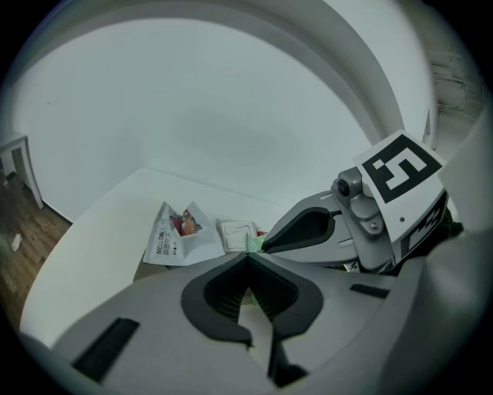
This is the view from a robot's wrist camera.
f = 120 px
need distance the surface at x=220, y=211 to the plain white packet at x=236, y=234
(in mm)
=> roughly 185 mm
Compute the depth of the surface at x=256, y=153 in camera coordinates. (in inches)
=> roughly 16.2 in
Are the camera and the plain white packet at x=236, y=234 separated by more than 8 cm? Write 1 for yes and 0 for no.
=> 1
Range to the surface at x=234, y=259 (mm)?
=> roughly 93 mm
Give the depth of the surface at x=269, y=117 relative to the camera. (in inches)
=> roughly 13.7 in
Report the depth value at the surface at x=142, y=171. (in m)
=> roughly 0.322 m
